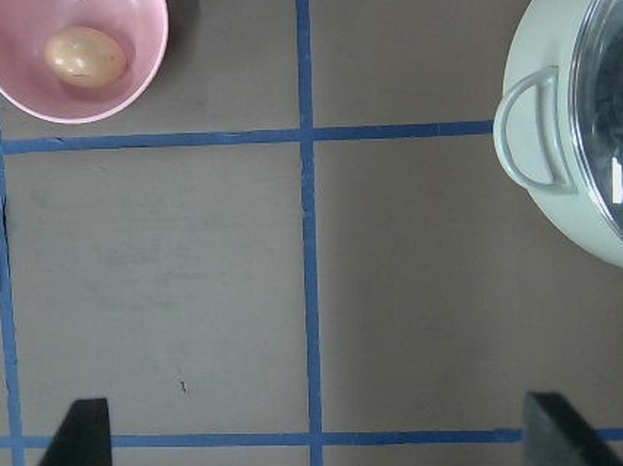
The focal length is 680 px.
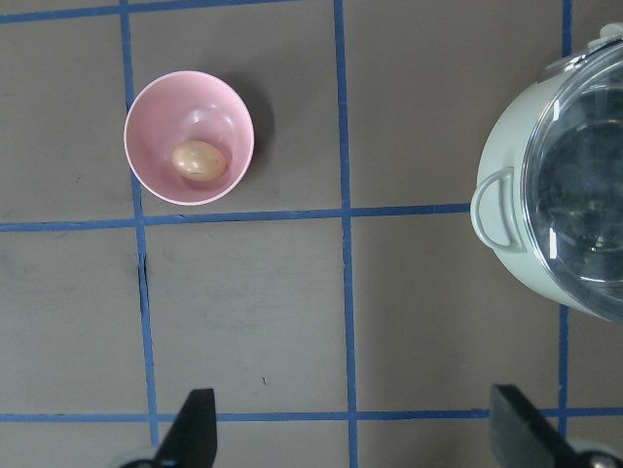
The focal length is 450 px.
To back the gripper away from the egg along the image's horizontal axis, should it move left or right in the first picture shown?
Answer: right
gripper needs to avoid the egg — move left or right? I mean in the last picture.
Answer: right
